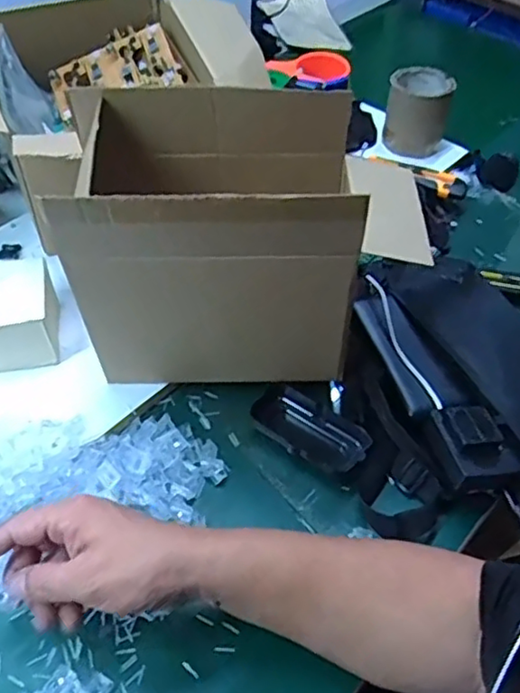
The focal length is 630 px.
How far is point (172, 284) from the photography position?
1.647ft

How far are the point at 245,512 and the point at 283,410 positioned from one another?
0.106 m

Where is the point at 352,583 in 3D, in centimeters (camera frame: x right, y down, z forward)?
(6.3, 16.0, 42.0)

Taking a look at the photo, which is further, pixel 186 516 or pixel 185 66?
pixel 185 66

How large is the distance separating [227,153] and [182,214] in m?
0.137

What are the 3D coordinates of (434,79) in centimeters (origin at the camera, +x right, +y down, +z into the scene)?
(23.2, -35.3, 85.0)

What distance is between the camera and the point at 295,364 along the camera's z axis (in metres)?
0.571

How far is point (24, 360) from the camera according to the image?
598 mm

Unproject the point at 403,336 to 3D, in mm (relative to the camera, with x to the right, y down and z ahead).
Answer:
(144, -10, 633)

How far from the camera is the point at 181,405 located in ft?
1.986

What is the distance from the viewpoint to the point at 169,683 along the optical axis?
0.448 metres

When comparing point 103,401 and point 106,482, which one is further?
point 103,401

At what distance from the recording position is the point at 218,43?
685 millimetres

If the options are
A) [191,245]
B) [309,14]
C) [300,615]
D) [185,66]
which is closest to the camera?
[300,615]

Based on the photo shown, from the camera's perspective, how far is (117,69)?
700 millimetres

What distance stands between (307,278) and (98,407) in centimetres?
23.4

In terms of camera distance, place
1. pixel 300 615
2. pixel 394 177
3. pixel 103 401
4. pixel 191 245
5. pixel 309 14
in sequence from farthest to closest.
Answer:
pixel 309 14, pixel 103 401, pixel 394 177, pixel 191 245, pixel 300 615

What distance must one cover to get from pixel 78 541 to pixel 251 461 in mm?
198

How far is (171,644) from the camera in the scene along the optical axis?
46.6 cm

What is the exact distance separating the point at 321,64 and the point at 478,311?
461mm

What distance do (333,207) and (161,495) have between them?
0.275 metres

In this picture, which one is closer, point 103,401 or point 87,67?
point 103,401

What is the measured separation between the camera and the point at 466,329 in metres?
0.618
